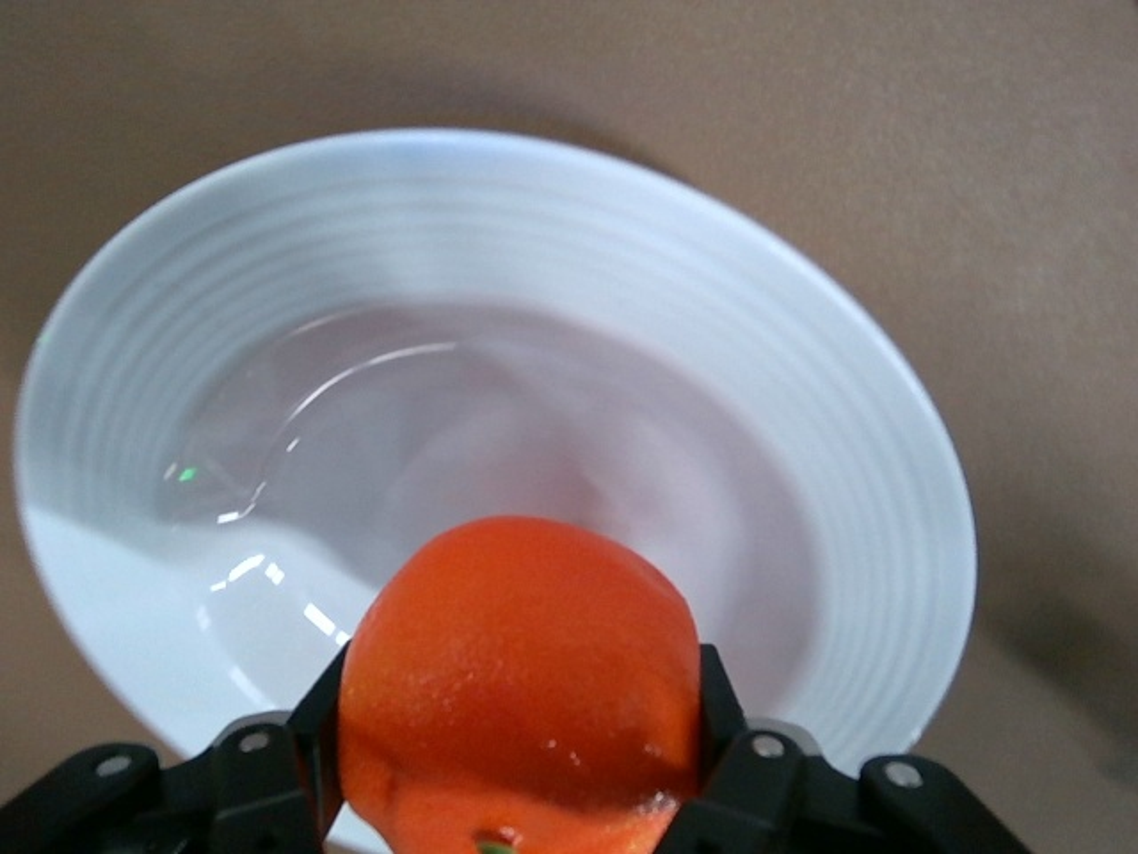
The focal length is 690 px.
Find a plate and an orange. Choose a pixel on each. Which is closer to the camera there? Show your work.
Plate: at (162, 322), depth: about 14.7 cm
Orange: at (520, 684), depth: about 11.6 cm
Comparison: 11.6 < 14.7
Closer: orange
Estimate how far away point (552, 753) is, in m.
0.11
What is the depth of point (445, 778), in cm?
11.2
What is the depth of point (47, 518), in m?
0.16
